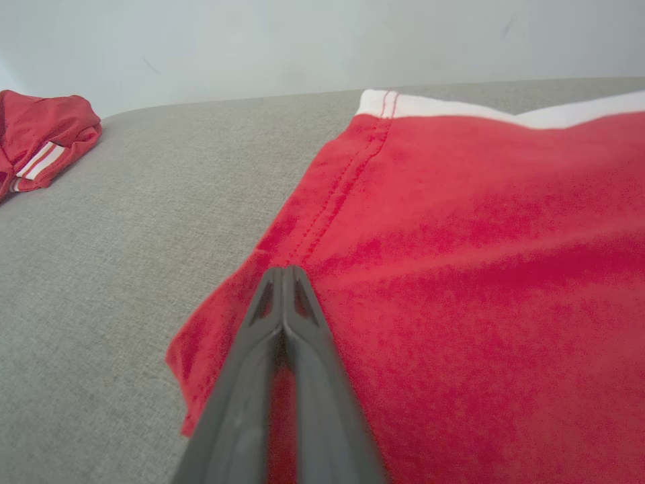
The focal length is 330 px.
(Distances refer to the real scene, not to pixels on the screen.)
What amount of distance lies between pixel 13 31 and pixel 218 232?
93.4 cm

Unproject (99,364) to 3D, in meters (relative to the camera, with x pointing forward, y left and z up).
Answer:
(0.139, 0.104, -0.056)

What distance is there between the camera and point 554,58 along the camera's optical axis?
0.38 meters

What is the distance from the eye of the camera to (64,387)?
5.35 inches

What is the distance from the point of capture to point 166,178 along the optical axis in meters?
0.24

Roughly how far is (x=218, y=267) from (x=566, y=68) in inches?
17.01

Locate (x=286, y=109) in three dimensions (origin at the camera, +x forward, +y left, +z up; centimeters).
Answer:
(28.3, 3.0, 11.1)

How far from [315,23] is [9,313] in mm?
464

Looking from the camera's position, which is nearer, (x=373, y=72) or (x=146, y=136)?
(x=146, y=136)

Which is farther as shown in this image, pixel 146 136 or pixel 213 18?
pixel 213 18

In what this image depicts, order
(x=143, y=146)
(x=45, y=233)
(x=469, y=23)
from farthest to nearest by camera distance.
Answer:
(x=469, y=23) > (x=143, y=146) > (x=45, y=233)

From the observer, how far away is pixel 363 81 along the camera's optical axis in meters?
0.47

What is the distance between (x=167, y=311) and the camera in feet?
0.49

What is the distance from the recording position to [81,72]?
68.4 cm

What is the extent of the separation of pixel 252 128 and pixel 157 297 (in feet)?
0.56

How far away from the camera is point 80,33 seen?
0.61 metres

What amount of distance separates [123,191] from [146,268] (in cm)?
10.6

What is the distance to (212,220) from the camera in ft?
0.62

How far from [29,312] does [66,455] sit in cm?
10.6

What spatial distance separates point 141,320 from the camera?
0.491 ft

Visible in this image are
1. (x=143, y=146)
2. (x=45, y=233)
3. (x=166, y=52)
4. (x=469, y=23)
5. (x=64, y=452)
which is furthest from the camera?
(x=166, y=52)

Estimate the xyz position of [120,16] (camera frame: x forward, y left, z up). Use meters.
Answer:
(0.556, 0.349, 0.392)

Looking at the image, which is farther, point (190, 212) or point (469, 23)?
point (469, 23)
